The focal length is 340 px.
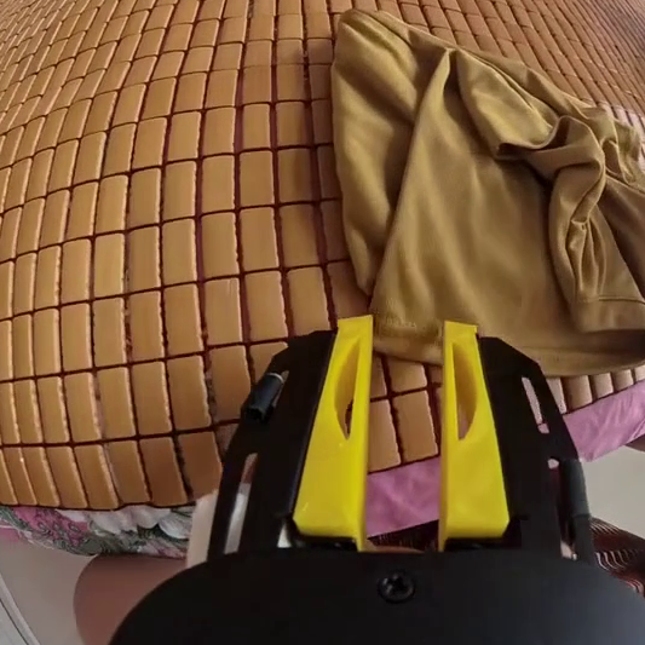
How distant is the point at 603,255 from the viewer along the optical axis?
0.186 m

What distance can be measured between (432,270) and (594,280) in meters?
0.121

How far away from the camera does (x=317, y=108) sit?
225 mm

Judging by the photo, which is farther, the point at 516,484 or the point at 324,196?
the point at 324,196

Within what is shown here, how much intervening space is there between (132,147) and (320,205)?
151 millimetres

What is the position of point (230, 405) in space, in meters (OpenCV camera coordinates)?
(-0.054, 0.047, 0.195)

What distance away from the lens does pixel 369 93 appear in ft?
0.678

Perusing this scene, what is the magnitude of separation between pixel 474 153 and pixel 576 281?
115 mm

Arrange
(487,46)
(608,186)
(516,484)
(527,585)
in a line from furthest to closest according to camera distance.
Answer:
(487,46), (608,186), (516,484), (527,585)

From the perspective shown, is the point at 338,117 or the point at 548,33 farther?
the point at 548,33

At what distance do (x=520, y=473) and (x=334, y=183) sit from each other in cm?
20.3

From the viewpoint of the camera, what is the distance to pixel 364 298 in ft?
0.674

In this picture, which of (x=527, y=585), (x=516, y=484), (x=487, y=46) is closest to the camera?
(x=527, y=585)

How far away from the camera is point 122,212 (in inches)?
8.28

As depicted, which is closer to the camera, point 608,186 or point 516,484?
point 516,484

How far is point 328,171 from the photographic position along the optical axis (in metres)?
0.218

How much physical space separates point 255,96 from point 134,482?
0.896 ft

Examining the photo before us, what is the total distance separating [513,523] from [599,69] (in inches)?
20.41

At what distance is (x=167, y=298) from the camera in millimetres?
205

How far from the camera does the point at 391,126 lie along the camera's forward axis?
0.675ft

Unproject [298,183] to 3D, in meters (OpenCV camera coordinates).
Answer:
(-0.019, -0.091, 0.217)

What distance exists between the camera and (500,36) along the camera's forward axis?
0.833 ft

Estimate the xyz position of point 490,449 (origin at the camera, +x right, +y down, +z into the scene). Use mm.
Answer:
(38, 30, 68)
